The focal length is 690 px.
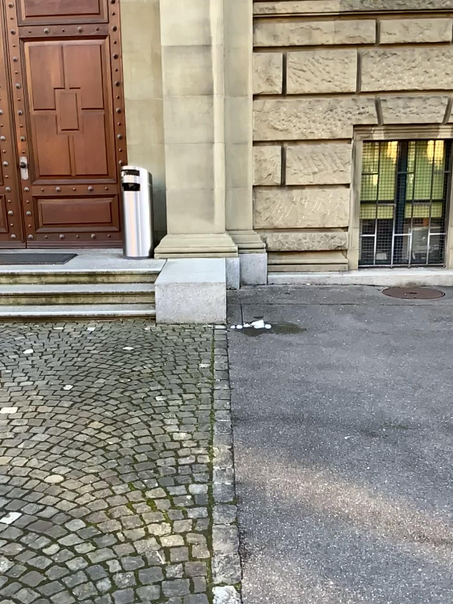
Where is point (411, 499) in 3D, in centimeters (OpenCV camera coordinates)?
(87, 93, 326)

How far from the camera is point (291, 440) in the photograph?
3913mm

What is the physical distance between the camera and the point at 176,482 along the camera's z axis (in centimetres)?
343

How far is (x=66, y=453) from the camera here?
3.75m

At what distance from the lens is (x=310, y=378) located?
4914 mm

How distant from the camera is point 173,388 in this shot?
15.4ft

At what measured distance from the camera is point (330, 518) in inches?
121

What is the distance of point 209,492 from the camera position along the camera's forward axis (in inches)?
131

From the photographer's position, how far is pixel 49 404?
444cm

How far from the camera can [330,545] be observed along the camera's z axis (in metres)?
2.88
